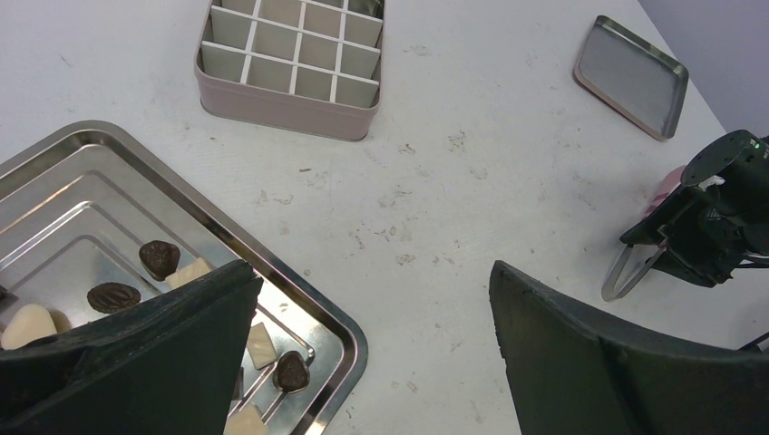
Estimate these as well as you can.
Say how far the tool tip is from the chocolate @ (159, 253). (in cm) A rough figure will do. Number only.
26
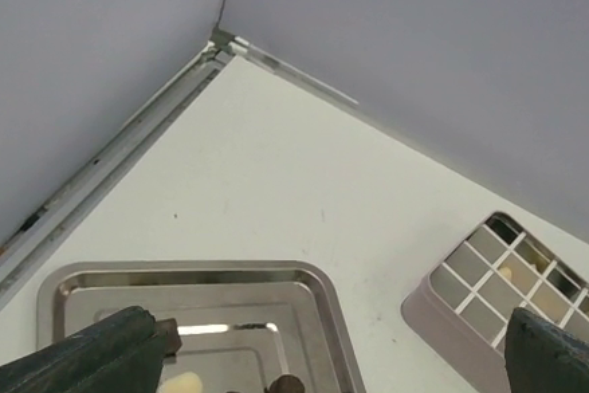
Say how far the tool tip is from the silver tray @ (256, 314). (in cm) A rough figure will do. Number only.
39
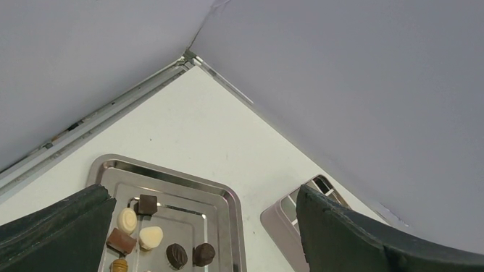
Say how far the tool tip is from the brown chocolate @ (119, 241). (in cm) A rough figure will do. Number only.
30
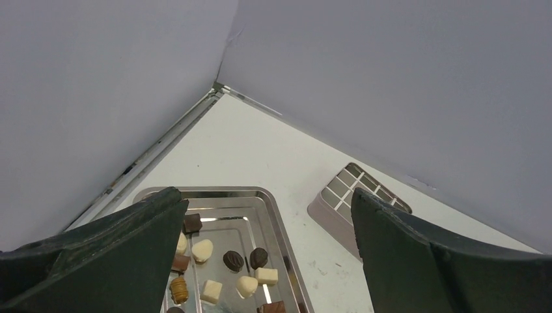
Say how far the tool tip is from the tray @ (238, 211). (in cm) A rough figure will do. Number only.
39
